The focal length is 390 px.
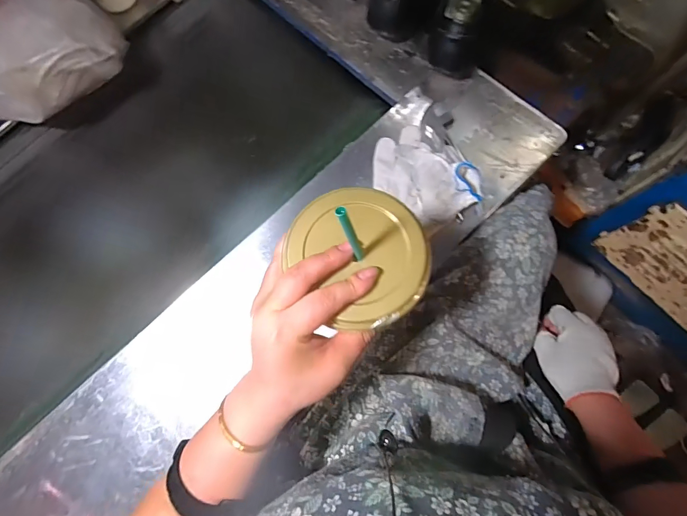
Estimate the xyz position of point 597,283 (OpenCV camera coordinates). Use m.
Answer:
(0.698, 0.069, 1.064)

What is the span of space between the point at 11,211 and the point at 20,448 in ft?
1.357

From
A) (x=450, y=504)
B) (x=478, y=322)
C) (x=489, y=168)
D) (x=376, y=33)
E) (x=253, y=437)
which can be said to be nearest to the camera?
(x=450, y=504)

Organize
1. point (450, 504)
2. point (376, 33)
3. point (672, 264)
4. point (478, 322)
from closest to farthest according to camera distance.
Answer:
point (450, 504) < point (478, 322) < point (376, 33) < point (672, 264)

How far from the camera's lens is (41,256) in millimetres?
703

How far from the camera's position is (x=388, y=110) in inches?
23.92

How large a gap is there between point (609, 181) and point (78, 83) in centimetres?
113.5

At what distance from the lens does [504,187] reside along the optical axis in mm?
565

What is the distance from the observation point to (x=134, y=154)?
0.741 m

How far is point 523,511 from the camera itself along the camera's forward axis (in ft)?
0.840

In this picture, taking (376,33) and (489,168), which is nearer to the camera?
(489,168)

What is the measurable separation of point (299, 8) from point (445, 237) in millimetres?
484

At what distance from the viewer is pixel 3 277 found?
2.242ft

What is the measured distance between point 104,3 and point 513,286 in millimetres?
861

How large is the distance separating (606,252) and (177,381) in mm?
1048

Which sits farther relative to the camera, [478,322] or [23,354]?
[23,354]

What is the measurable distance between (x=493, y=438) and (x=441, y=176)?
333 mm

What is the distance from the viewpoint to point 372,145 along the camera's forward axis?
0.595 metres

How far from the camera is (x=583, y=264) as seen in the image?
3.497ft

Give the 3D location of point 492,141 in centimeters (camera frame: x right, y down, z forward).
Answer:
(22.5, -17.5, 58.4)

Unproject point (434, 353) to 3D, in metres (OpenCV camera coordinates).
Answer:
(0.109, 0.114, 0.463)

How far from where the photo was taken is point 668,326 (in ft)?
3.543

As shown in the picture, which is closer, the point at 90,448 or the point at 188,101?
the point at 90,448
